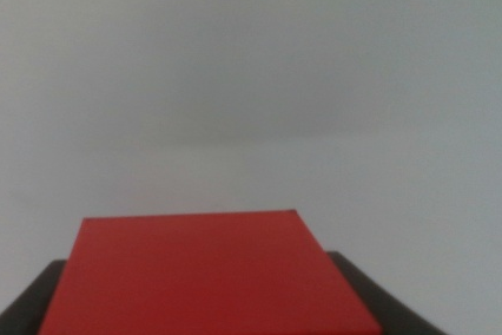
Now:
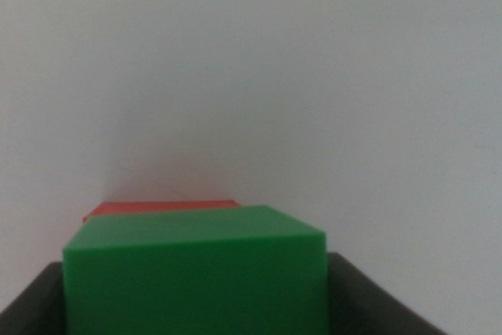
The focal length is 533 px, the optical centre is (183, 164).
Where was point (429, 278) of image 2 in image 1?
out of view
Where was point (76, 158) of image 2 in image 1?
out of view
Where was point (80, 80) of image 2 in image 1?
out of view
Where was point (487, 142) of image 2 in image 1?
out of view
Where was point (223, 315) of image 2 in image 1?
out of view
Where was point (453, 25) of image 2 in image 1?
out of view
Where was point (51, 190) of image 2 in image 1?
out of view
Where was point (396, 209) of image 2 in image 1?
out of view
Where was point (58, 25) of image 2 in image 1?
out of view
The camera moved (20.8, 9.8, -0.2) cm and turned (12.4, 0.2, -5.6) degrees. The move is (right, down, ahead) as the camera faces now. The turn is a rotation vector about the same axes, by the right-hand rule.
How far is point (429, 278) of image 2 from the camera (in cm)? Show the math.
Match in image 1: out of view, so can't triangulate
Estimated depth ≈ 20.3 cm
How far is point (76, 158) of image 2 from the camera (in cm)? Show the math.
Match in image 1: out of view, so can't triangulate
Estimated depth ≈ 19.2 cm
